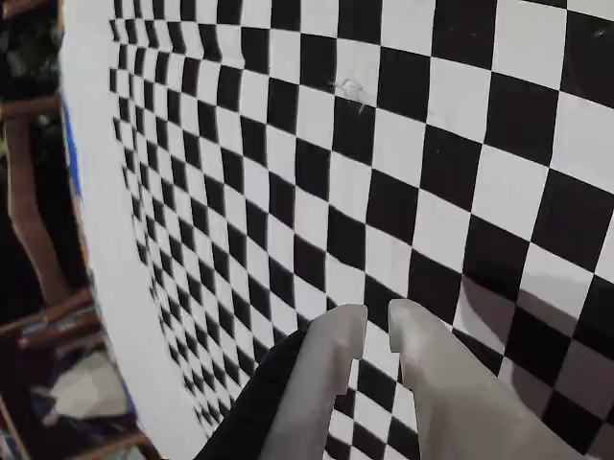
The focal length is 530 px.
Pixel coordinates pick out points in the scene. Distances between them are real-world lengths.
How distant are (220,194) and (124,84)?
0.15 meters

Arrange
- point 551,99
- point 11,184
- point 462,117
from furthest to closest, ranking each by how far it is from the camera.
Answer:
point 11,184, point 462,117, point 551,99

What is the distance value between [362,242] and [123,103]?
24.9 cm

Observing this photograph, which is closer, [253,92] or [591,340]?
[591,340]

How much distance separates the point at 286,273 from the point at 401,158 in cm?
9.1

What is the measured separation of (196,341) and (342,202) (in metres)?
0.22

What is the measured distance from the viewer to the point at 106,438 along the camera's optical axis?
3.705ft

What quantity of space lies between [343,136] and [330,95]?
15 millimetres

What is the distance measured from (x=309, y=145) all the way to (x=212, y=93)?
0.07 m

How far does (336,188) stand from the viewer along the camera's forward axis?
18.4 centimetres

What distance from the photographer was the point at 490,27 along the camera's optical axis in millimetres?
119

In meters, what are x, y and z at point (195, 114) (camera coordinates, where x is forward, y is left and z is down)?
(0.252, 0.076, -0.056)

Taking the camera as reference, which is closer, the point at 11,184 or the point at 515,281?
the point at 515,281

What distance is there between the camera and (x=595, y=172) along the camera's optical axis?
0.361 ft

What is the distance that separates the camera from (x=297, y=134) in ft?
0.63

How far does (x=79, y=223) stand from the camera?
0.59 metres

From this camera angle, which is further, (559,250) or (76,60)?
(76,60)

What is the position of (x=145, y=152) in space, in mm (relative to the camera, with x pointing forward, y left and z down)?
(324, 132, -48)

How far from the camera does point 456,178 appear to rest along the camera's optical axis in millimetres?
143

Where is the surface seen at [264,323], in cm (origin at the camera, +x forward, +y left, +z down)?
(25.9, 4.1, 4.9)

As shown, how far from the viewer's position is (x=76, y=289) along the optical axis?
2.416 feet

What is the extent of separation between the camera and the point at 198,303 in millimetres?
327

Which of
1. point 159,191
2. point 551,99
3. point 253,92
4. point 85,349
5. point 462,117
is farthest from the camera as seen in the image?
point 85,349
